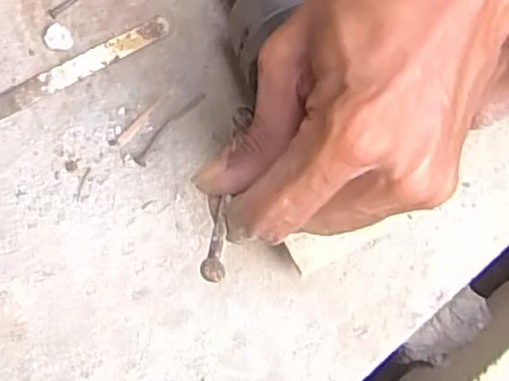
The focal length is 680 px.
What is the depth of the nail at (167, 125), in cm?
35.1
